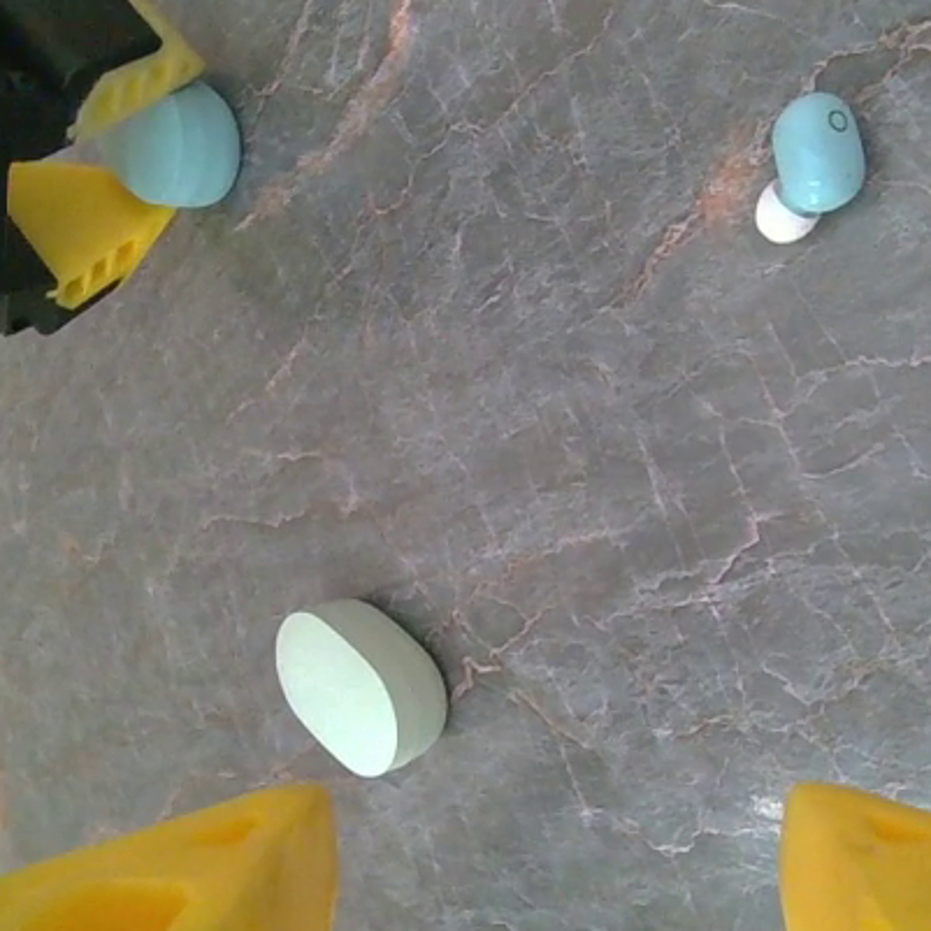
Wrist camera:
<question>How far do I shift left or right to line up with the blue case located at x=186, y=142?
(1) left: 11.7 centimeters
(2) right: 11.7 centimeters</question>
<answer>1</answer>
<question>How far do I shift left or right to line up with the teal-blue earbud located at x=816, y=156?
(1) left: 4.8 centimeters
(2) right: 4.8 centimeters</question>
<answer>2</answer>
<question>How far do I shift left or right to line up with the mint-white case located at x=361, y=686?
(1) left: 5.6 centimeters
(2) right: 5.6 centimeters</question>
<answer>1</answer>
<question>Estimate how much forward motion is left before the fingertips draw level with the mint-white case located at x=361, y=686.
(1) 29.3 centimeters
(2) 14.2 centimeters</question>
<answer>2</answer>
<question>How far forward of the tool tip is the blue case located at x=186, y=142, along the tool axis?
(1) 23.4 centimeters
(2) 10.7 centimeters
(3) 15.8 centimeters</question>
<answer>1</answer>
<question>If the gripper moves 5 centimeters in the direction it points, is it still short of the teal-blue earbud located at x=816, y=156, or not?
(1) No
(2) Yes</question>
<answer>2</answer>
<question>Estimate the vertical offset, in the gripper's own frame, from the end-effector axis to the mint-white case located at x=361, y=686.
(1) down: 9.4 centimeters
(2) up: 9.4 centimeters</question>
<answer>1</answer>
